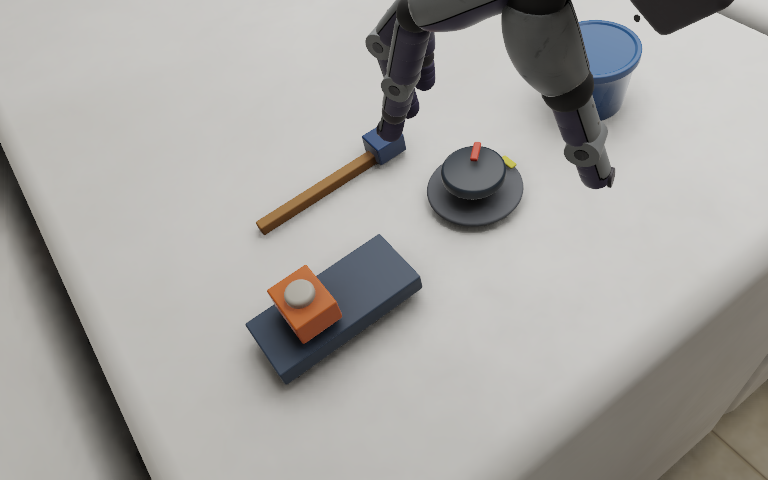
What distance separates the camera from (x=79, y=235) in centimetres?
74.8

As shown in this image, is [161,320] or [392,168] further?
[392,168]

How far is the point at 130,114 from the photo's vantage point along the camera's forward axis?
0.87 meters

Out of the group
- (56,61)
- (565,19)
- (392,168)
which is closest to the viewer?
(565,19)

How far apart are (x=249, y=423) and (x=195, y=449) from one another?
0.05 metres

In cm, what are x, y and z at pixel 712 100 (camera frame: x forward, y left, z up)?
(71.1, -37.3, 15.8)

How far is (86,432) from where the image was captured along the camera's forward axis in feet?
2.20

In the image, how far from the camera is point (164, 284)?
26.89 inches

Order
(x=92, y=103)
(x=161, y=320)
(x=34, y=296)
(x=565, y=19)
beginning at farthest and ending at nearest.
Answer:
1. (x=92, y=103)
2. (x=34, y=296)
3. (x=161, y=320)
4. (x=565, y=19)

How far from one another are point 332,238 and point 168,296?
18.6 cm

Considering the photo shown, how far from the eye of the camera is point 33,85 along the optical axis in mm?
953

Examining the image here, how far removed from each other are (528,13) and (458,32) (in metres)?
0.63

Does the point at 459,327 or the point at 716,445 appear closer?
the point at 459,327

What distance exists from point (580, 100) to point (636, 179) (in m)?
0.41

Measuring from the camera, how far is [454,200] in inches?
26.41

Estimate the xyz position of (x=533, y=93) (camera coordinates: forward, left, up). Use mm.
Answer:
(765, -183, 179)

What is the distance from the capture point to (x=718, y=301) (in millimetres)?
584

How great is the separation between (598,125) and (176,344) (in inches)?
18.89

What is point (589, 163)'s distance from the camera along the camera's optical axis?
327mm

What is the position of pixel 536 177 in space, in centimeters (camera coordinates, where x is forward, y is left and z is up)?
(68.6, -16.7, 6.8)

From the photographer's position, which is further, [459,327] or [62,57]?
[62,57]

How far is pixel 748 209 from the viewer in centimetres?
61.9

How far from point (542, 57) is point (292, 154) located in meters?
0.53
